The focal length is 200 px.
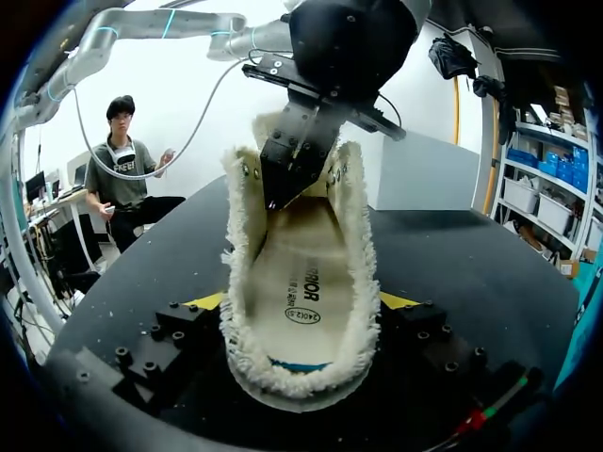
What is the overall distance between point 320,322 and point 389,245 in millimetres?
156

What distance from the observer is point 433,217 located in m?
0.304

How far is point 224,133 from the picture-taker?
1.339m

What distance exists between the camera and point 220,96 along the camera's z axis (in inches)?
47.69

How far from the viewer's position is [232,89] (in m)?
1.201

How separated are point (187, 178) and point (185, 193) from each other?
137 millimetres

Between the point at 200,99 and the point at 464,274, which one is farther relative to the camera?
the point at 200,99

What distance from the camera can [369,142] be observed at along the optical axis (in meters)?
0.311

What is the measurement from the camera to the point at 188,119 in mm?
1250

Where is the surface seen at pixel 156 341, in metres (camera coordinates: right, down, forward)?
(-0.056, 0.045, 0.050)

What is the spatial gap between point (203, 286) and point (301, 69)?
180 mm

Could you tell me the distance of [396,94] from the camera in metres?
1.230

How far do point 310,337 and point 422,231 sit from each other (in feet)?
0.790

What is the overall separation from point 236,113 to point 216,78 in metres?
0.383

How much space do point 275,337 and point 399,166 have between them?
312 millimetres

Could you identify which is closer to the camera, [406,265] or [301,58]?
[301,58]

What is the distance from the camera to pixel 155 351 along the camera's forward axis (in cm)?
4.4

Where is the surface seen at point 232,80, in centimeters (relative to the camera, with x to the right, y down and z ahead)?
(-55.7, -111.9, 116.7)

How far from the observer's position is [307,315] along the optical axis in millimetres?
91

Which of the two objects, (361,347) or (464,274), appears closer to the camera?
(361,347)

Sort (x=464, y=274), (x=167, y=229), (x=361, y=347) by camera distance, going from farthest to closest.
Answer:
1. (x=167, y=229)
2. (x=464, y=274)
3. (x=361, y=347)

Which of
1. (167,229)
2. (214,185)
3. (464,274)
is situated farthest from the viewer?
(214,185)

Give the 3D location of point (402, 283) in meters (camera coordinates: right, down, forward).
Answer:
(0.085, 0.051, 0.150)
